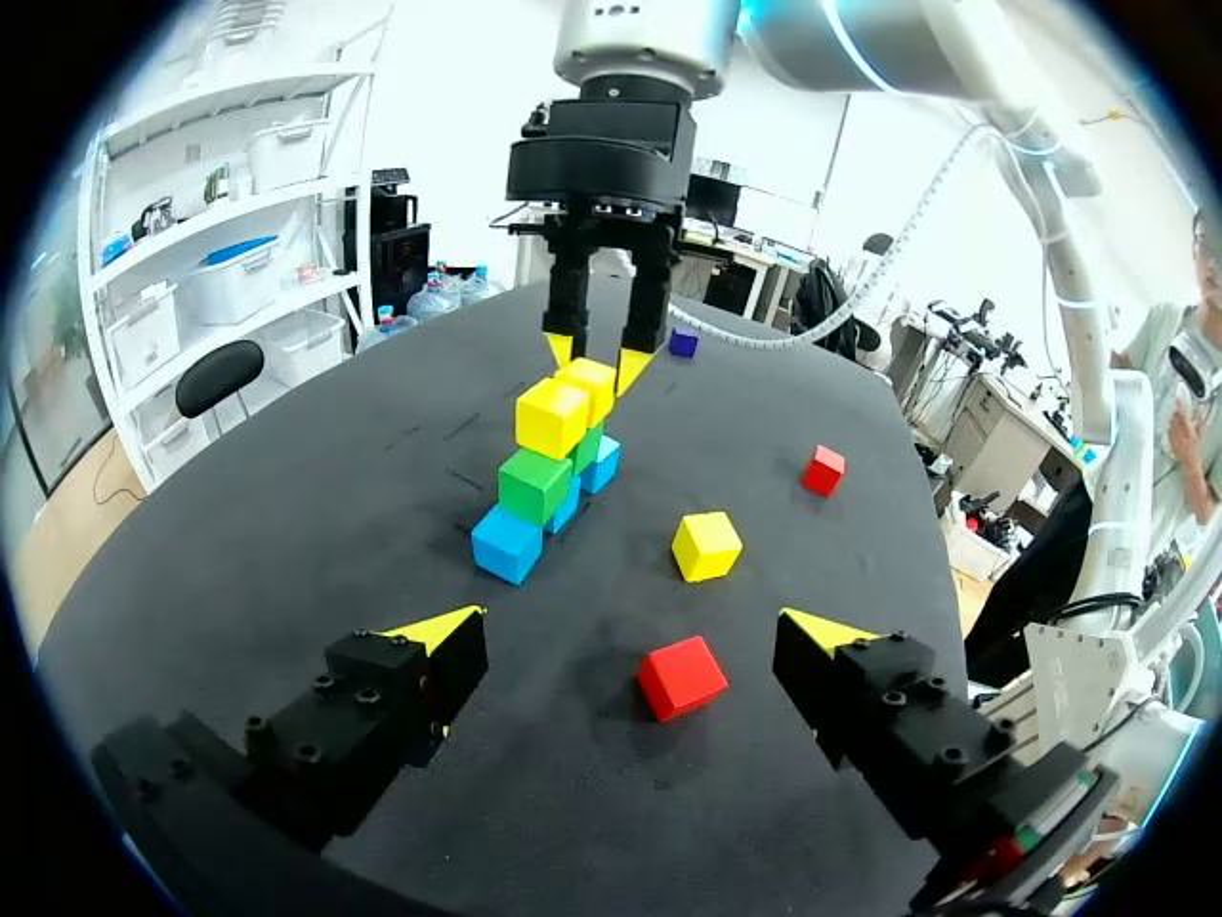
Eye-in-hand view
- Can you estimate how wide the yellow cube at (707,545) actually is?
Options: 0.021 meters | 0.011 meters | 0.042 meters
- 0.042 meters
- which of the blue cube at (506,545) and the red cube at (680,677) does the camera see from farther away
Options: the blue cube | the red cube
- the blue cube
